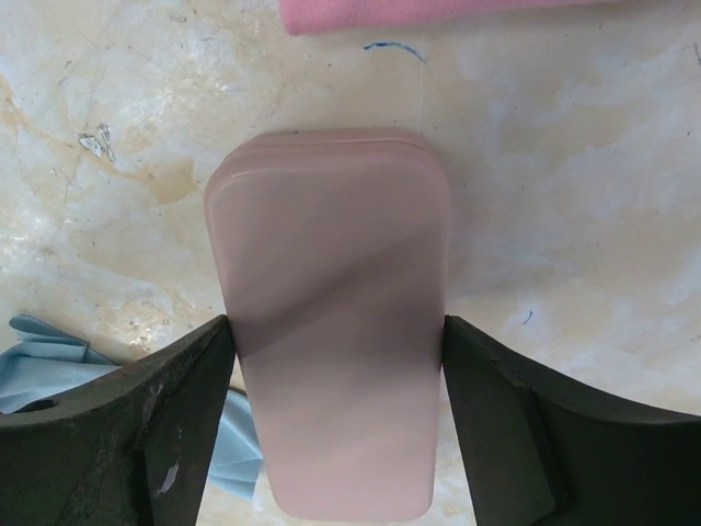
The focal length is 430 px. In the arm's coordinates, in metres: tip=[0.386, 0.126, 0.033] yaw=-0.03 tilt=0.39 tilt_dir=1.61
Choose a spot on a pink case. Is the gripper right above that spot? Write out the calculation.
Pink case: pixel (326, 224)
Going straight down, the gripper lands at: (339, 324)
Error right in the picture ~ -0.002 m
Error up in the picture ~ 0.043 m
Picture right, in the arm's axes = (cos(yaw), sin(yaw)) = (cos(-0.03), sin(-0.03)) = (1.000, -0.030)
Picture up, in the arm's axes = (-sin(yaw), cos(yaw)) = (0.030, 1.000)
Move = error right * picture right + error up * picture up = -0.002 * (1.000, -0.030) + 0.043 * (0.030, 1.000) = (-0.001, 0.043) m
Goal = tip + move = (0.386, 0.126) + (-0.001, 0.043) = (0.385, 0.169) m
Length of the move = sqrt((-0.001)**2 + 0.043**2) = 0.043 m
Lined up (within 0.02 m)? 0.043 >= 0.02, so no
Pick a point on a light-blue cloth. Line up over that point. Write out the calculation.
Light-blue cloth: pixel (52, 362)
Going straight down, the gripper lands at: (339, 324)
Error right in the picture ~ -0.122 m
Error up in the picture ~ -0.033 m
Picture right, in the arm's axes = (cos(yaw), sin(yaw)) = (cos(-0.03), sin(-0.03)) = (1.000, -0.030)
Picture up, in the arm's axes = (-sin(yaw), cos(yaw)) = (0.030, 1.000)
Move = error right * picture right + error up * picture up = -0.122 * (1.000, -0.030) + (-0.033) * (0.030, 1.000) = (-0.123, -0.029) m
Goal = tip + move = (0.386, 0.126) + (-0.123, -0.029) = (0.263, 0.097) m
Length of the move = sqrt((-0.123)**2 + (-0.029)**2) = 0.126 m
Already lined up (within 0.02 m)? 0.126 >= 0.02, so no
